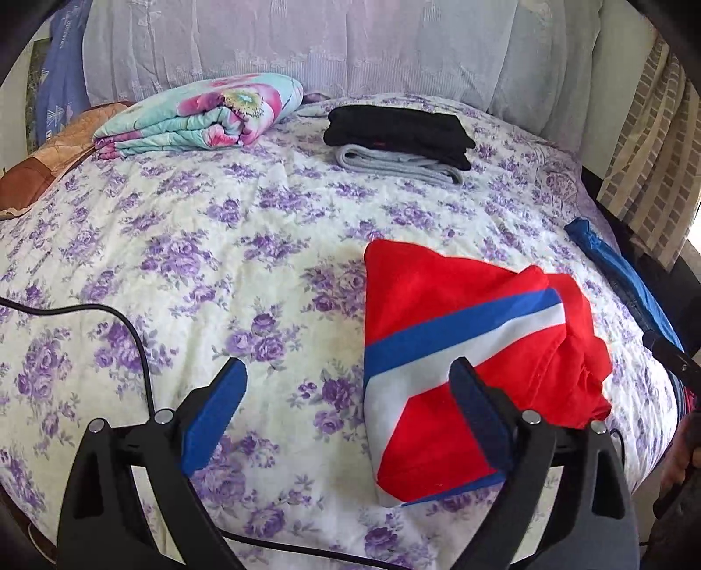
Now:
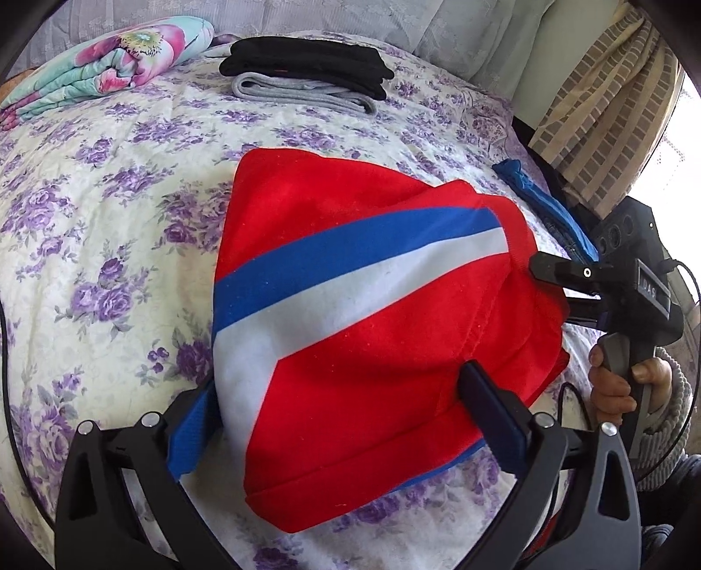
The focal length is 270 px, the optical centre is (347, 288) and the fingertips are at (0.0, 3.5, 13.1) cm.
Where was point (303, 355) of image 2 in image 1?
[426, 395]
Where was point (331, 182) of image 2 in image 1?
[446, 275]
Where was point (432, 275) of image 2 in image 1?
[509, 342]
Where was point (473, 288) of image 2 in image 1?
[536, 350]
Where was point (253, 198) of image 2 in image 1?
[390, 284]
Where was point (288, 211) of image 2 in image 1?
[417, 296]
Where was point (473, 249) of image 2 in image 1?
[538, 322]
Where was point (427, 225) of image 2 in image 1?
[510, 307]
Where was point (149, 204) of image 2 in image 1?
[292, 273]
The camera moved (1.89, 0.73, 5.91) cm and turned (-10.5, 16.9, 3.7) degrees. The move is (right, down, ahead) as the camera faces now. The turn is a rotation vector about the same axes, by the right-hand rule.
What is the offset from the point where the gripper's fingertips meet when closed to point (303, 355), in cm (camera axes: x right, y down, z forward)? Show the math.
Same point in image 1: (426, 395)
Lens distortion: too large to triangulate
Depth ≈ 9.0 cm
Right of the camera = (x − centre x) × depth ÷ focal length = (303 − 347) × 9.0 ÷ 270 = -1.5 cm
Down from the camera = (y − centre y) × depth ÷ focal length = (355 − 288) × 9.0 ÷ 270 = 2.2 cm
Offset = (right, down, depth) − fingertips = (-1.5, 2.2, 9.0) − (0.0, 3.5, 13.1) = (-1.5, -1.3, -4.1) cm
Would closing now pinch that exact spot? no
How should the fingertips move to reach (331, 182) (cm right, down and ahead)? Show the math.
Same point in image 1: (446, 275)
Lens distortion: too large to triangulate
Depth ≈ 12.6 cm
Right of the camera ≈ -0.8 cm
Down from the camera ≈ -5.2 cm
Offset = (right, down, depth) − fingertips = (-0.8, -5.2, 12.6) − (0.0, 3.5, 13.1) = (-0.8, -8.7, -0.5) cm
Would closing now pinch that exact spot? no
